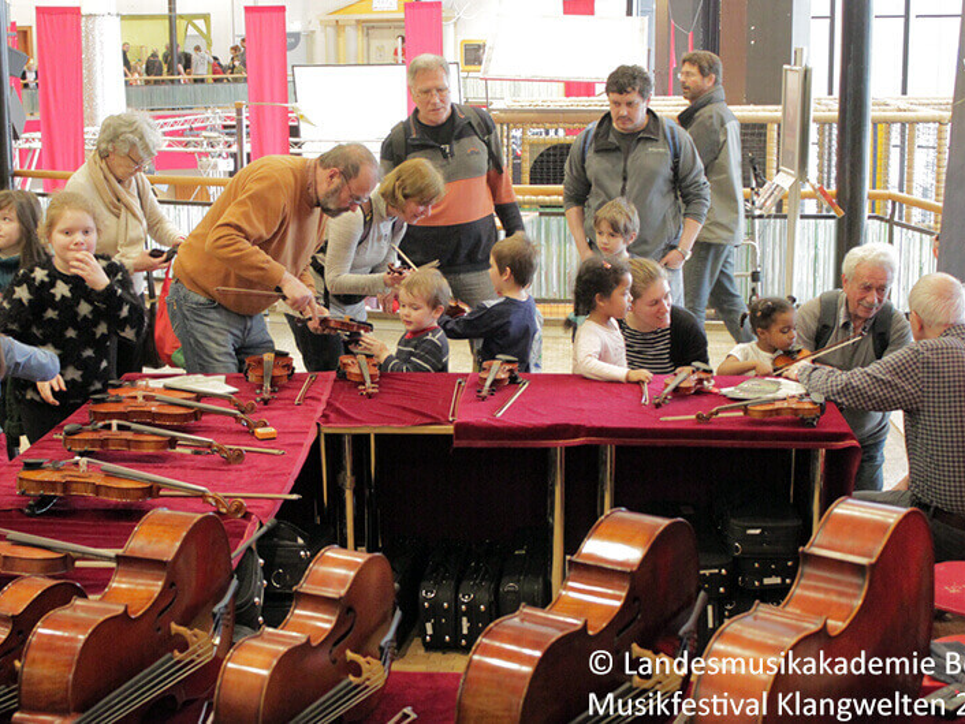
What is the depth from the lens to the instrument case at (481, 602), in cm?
339.6
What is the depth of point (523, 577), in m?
3.465
